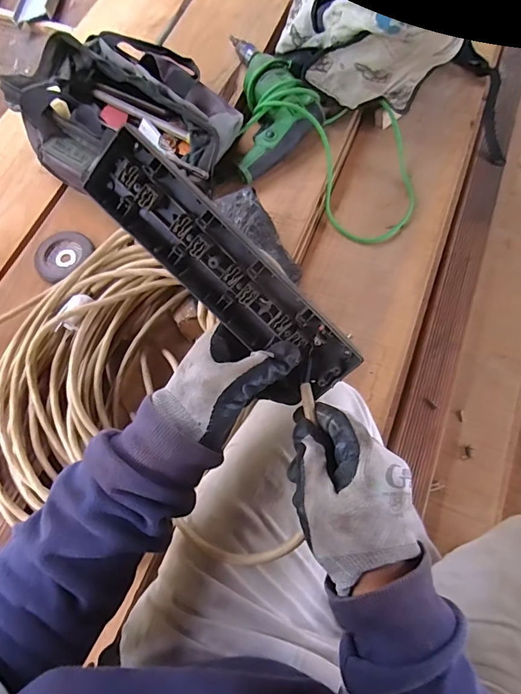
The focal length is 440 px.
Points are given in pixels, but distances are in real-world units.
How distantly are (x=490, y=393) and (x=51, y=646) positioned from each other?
725mm

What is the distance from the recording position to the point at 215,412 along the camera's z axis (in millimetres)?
316

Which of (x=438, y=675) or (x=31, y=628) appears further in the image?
(x=31, y=628)

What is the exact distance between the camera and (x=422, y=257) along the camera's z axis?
2.325 feet

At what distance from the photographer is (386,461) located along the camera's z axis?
29.5 cm

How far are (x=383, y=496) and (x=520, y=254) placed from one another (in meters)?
0.77

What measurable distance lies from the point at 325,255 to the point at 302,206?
87mm

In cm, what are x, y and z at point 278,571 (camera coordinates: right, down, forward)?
(1.7, 20.6, 40.3)

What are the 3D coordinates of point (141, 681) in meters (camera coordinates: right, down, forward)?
(-0.070, 0.198, 0.260)

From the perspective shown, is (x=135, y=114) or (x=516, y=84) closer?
(x=135, y=114)

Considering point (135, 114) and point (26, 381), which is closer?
point (26, 381)

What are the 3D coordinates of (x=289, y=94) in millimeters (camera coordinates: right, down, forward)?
(47, -413, 717)

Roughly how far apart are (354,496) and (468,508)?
0.51 m

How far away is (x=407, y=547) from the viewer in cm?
28.4

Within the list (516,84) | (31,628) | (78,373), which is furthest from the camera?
(516,84)

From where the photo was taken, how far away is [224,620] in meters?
0.38

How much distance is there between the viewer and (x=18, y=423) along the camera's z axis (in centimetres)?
53.8

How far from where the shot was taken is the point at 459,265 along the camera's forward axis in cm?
82.0

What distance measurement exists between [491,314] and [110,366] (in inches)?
26.92

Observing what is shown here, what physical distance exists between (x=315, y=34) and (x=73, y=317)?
0.57 m

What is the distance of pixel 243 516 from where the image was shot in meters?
0.40

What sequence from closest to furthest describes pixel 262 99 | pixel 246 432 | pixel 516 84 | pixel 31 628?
pixel 31 628 < pixel 246 432 < pixel 262 99 < pixel 516 84

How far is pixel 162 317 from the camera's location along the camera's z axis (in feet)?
1.89
